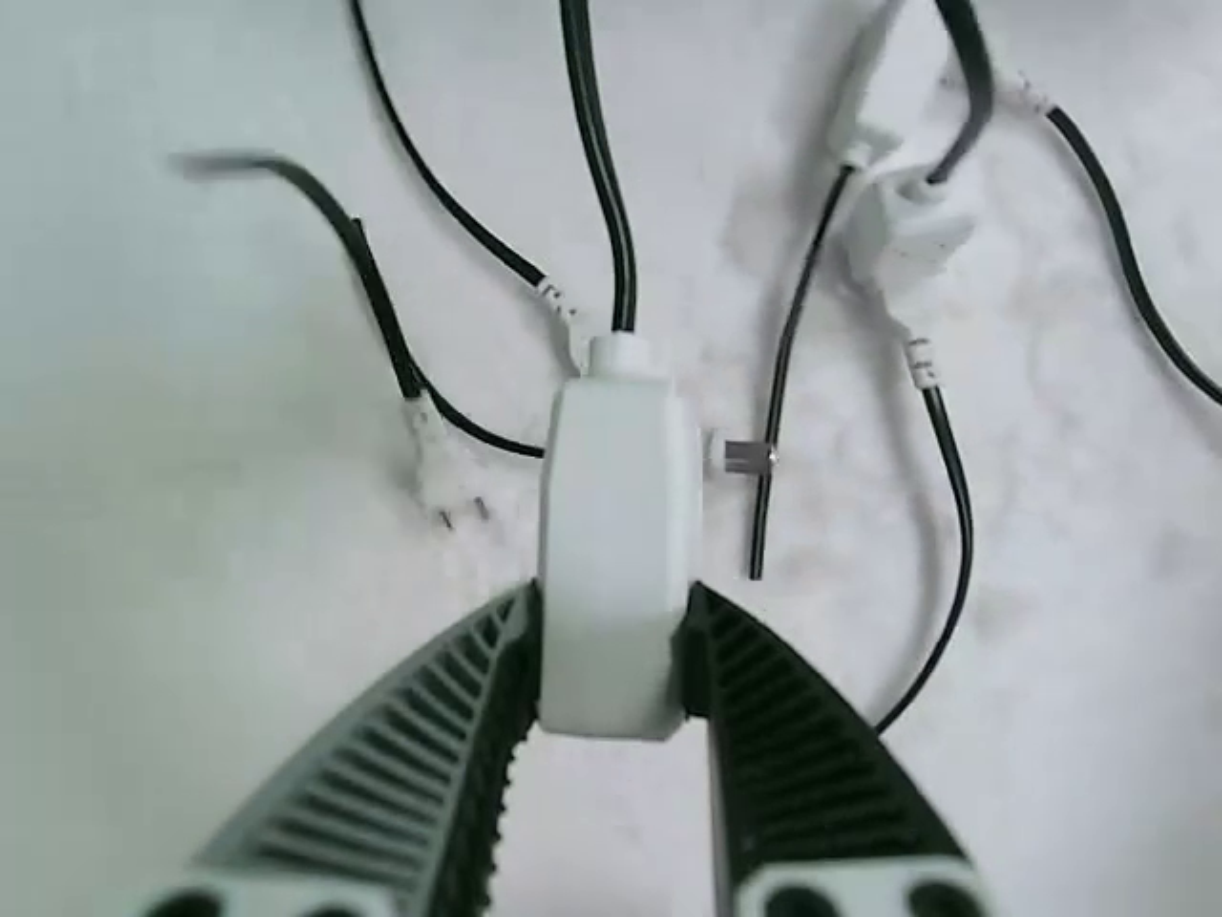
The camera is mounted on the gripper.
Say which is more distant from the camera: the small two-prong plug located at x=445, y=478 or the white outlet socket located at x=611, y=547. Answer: the small two-prong plug
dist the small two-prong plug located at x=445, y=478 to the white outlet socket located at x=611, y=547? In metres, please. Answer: 0.167 m
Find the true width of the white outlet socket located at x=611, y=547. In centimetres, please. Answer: 2.2 cm
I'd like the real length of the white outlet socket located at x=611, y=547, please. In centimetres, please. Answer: 6.0 cm
